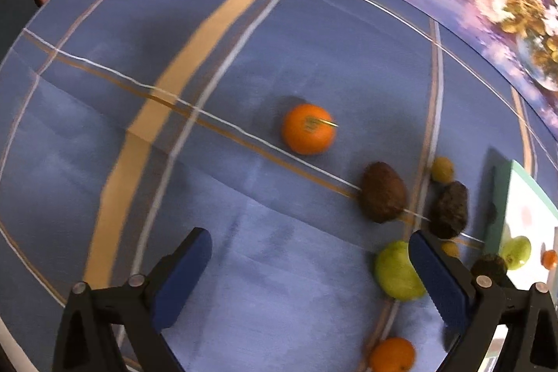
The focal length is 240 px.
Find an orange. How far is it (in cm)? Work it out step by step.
Position in the image: (308, 132)
Edges: (282, 129), (334, 129)
Size in pixels = 334 − 282 = 52 px
Actual size ≈ 3.5 cm
Distance from the camera = focal length × actual size / size in pixels = 240 × 3.5 / 52 = 16.2 cm
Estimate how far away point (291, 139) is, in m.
0.157
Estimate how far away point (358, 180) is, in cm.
17.9
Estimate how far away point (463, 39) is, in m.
0.284
